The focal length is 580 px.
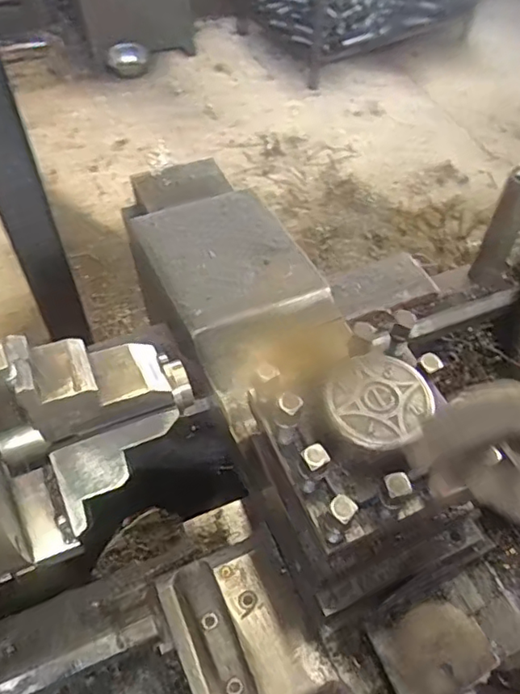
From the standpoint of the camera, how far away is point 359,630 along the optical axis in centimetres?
51.5

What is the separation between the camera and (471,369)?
2.739 feet

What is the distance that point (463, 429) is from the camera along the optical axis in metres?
0.317

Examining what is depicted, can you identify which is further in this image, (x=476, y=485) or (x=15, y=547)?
(x=15, y=547)

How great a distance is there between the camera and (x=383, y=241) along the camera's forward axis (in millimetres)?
2069

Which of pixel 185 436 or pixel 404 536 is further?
pixel 185 436

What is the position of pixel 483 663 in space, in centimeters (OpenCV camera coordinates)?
(19.9, 28.1, 49.3)

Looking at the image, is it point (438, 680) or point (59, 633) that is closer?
point (438, 680)

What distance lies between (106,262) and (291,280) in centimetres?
147.4

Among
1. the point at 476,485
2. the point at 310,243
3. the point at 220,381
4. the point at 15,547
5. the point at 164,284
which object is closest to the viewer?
the point at 476,485

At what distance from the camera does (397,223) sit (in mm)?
2190

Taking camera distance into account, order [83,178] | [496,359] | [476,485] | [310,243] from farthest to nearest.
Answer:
[83,178] > [310,243] > [496,359] > [476,485]

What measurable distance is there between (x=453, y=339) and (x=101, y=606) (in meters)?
0.600

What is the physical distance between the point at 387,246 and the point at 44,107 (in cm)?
152.6

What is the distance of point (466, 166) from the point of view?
2380 mm

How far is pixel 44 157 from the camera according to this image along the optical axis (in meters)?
2.328

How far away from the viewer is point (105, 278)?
2.010 meters

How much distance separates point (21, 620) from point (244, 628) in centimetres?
21.7

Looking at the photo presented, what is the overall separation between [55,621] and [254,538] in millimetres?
203

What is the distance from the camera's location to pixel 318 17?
8.217 feet

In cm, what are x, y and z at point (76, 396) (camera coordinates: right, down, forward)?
(-13.9, 3.8, 45.3)

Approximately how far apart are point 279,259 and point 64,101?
214.5 cm

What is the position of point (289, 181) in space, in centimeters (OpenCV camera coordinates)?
(12.4, -66.1, 233.0)
